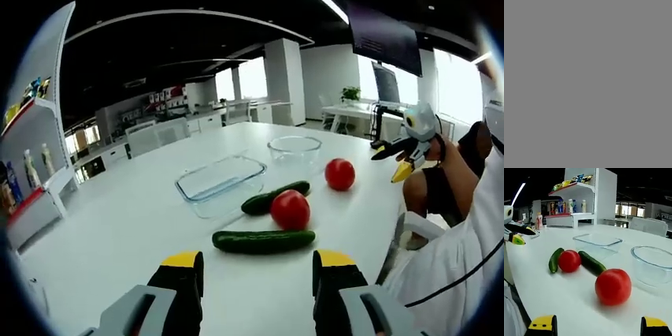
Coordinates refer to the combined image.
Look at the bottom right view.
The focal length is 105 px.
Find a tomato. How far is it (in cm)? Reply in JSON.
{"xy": [613, 286], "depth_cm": 17.9}
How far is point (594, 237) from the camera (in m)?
0.521
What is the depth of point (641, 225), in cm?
114.0
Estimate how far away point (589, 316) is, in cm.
18.1
